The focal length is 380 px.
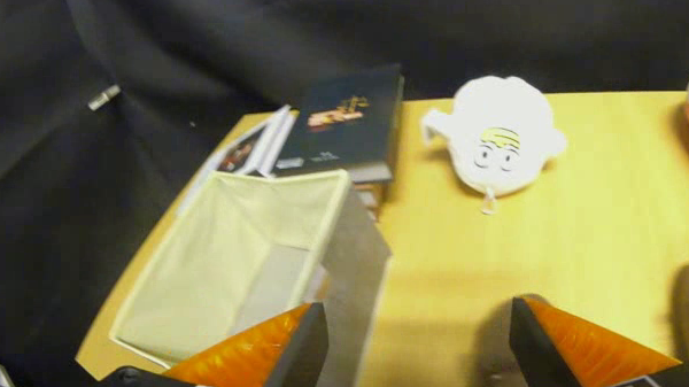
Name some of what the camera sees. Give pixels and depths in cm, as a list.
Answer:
- wooden table [594,234]: 37.0 cm
- fabric storage box [249,269]: 51.1 cm
- white plush toy [496,137]: 42.4 cm

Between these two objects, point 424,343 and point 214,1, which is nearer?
point 424,343

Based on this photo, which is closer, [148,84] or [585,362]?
[585,362]

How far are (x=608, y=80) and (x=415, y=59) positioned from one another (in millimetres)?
435

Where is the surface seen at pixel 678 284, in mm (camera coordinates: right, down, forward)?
(345, 128, 275)

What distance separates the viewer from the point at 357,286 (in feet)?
1.246

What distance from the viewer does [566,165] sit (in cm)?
46.2

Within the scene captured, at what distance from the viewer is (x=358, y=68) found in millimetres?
792

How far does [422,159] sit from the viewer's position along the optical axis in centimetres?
58.6

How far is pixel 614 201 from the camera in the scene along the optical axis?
1.270 feet

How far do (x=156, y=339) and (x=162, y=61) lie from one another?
2.802 ft

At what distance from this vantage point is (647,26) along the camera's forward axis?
505mm

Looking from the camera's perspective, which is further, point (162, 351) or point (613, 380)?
point (162, 351)

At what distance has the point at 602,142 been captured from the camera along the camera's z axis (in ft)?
1.521

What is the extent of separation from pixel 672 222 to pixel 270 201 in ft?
1.612

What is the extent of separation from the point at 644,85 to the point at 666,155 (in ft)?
1.192

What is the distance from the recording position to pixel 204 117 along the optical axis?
1.021 meters

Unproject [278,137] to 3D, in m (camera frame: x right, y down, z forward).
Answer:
(-0.107, -0.099, 0.588)
